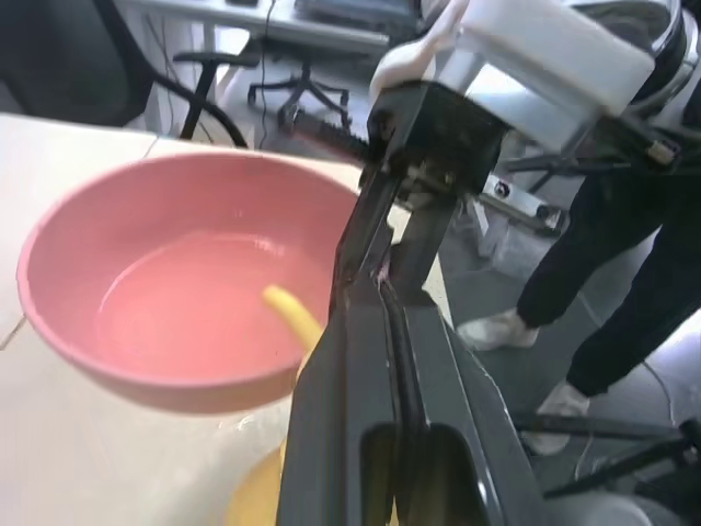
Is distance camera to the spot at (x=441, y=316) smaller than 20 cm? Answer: Yep
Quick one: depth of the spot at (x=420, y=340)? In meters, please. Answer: 0.068
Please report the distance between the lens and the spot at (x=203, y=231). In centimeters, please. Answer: 24.4
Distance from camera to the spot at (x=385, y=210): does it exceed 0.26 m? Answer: Nope
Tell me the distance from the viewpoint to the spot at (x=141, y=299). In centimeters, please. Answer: 21.3
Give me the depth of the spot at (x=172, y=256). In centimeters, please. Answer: 23.4
